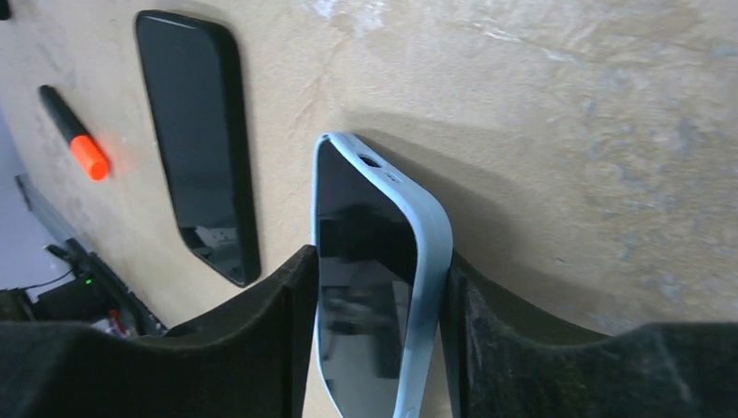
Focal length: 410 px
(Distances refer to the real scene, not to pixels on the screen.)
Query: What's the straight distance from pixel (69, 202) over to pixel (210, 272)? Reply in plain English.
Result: About 34.2 cm.
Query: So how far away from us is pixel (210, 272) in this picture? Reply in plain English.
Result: Looks like 30.5 cm.
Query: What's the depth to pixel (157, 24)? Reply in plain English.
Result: Depth: 20.1 cm.
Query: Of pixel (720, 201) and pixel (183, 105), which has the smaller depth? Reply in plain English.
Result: Pretty sure it's pixel (720, 201).
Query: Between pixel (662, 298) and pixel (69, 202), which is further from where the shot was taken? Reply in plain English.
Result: It's pixel (69, 202).
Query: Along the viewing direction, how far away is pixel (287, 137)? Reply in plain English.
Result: The camera is 18.6 cm from pixel (287, 137).
